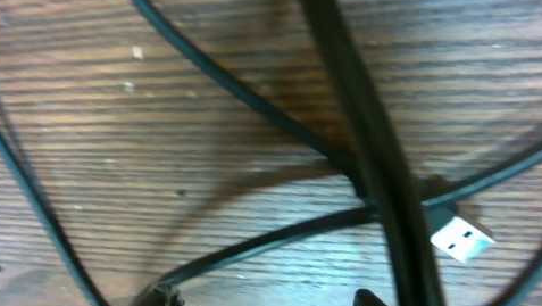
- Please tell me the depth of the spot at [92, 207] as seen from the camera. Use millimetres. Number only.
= 130
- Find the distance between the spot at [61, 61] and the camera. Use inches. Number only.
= 4.5
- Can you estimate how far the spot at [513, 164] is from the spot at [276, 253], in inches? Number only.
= 2.9
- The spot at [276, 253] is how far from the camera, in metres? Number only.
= 0.122
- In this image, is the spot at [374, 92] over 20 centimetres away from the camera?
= no
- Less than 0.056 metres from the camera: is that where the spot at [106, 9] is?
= no
